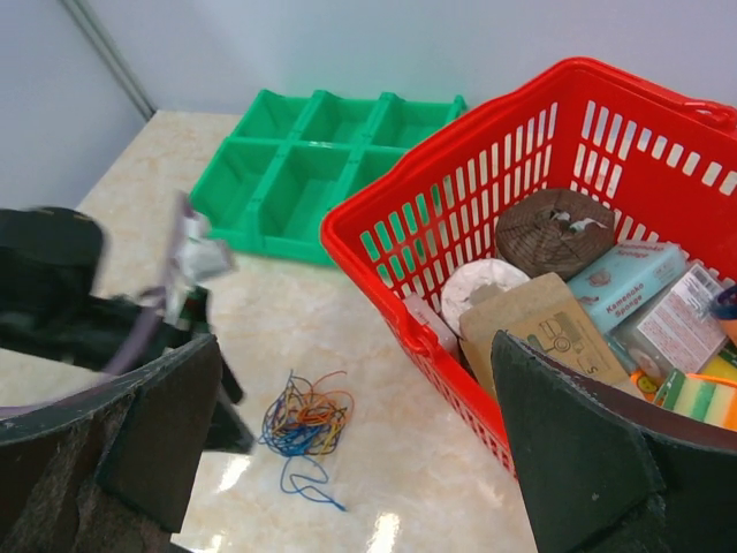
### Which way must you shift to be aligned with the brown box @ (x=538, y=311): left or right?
Easy: right.

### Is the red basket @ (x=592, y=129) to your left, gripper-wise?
No.

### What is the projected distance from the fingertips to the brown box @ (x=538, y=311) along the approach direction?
Around 14.6 centimetres forward.

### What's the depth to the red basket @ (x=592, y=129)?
It's 45.3 centimetres away.

